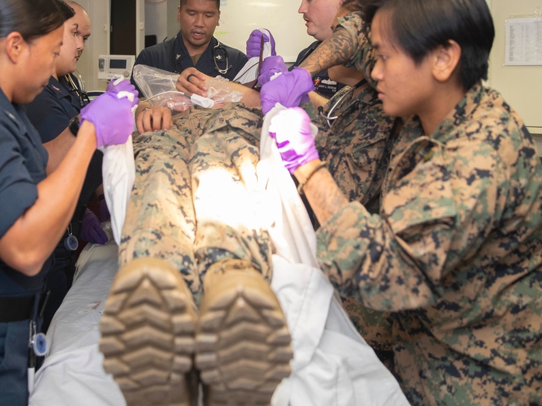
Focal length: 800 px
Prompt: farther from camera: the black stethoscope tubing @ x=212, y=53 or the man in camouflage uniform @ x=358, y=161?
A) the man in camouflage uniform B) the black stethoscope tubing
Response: B

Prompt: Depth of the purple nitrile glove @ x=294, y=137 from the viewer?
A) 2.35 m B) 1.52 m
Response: B

